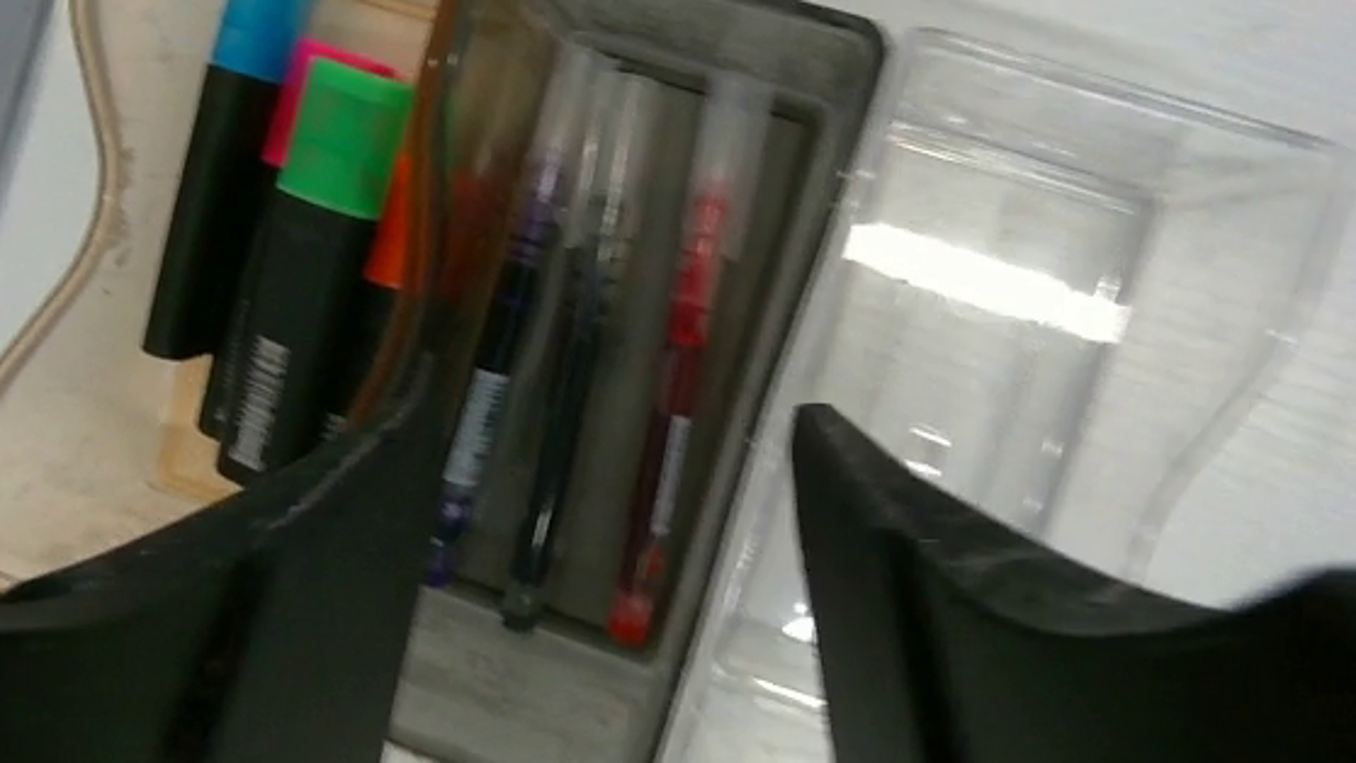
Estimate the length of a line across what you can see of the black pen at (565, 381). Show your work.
Real size ≈ 14.2 cm
Endpoints: (511, 628), (634, 76)
Size in pixels = sqrt((634 - 511)^2 + (628 - 76)^2) = 566 px
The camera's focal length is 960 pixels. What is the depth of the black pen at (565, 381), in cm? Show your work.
Distance = focal length * real size / size in pixels = 960 * 14.2 / 566 = 24.1 cm
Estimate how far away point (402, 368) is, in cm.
21.9
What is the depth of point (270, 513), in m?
0.097
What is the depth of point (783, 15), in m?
0.173
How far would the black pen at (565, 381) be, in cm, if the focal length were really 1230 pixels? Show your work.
Distance = focal length * real size / size in pixels = 1230 * 14.2 / 566 = 30.9 cm
